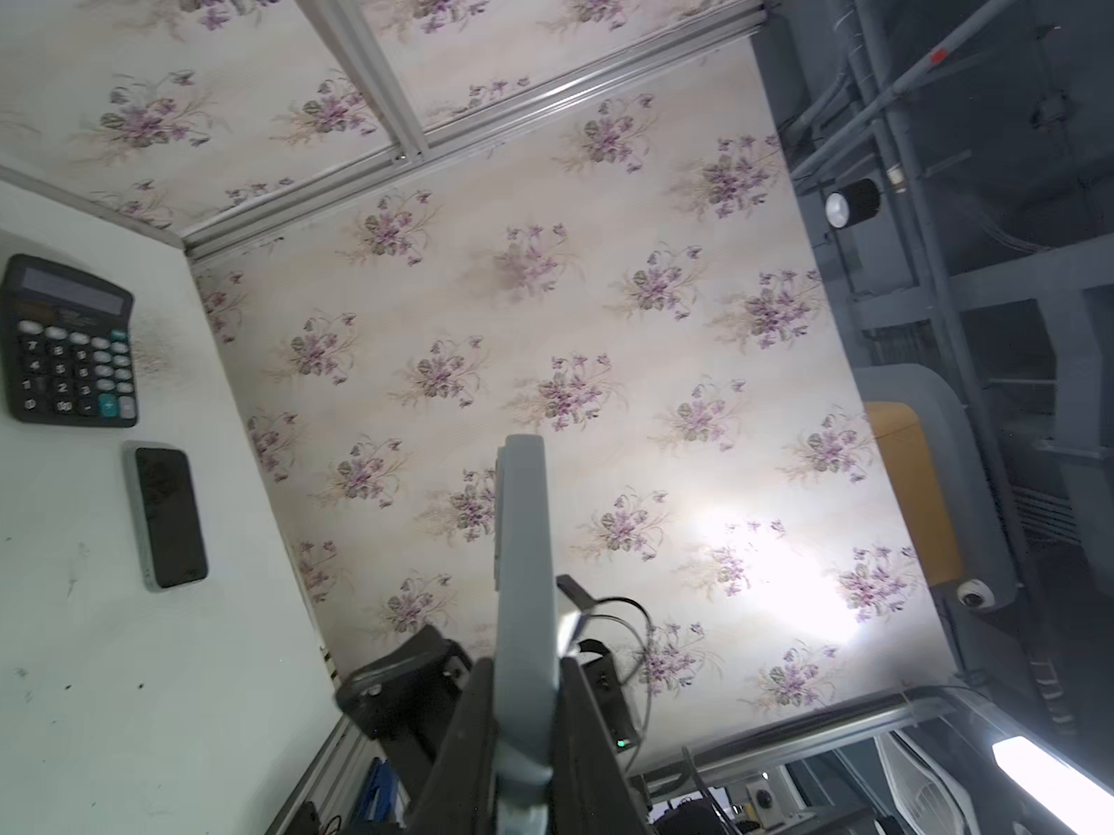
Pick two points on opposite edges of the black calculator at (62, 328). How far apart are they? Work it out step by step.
Real span ≈ 14.7 cm
Edge pixels: (59, 264), (67, 424)
Span in the image = √((67 - 59)² + (424 - 264)²) = 160 px
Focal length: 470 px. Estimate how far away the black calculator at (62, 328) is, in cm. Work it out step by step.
Distance from the camera = focal length · real span / span in the image = 470 · 14.7 / 160 = 43.2 cm
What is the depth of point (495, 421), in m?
0.79
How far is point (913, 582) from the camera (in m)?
0.77
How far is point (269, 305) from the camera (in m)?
0.79
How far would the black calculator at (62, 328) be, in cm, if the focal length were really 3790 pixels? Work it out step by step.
Distance from the camera = focal length · real span / span in the image = 3790 · 14.7 / 160 = 348.2 cm
